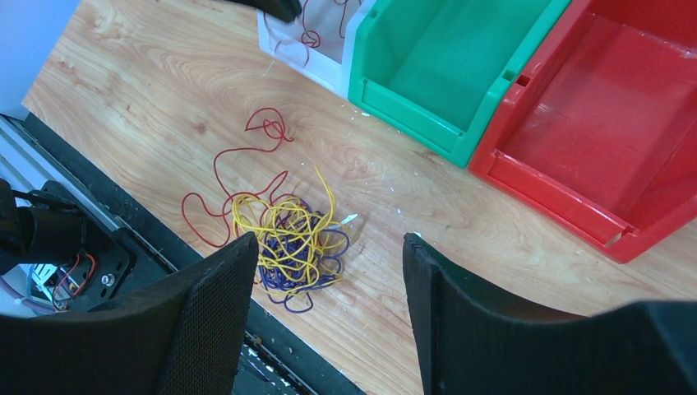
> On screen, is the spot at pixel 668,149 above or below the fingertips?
Above.
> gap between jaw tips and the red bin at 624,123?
Approximately 10.3 inches.
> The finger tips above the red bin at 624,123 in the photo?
No.
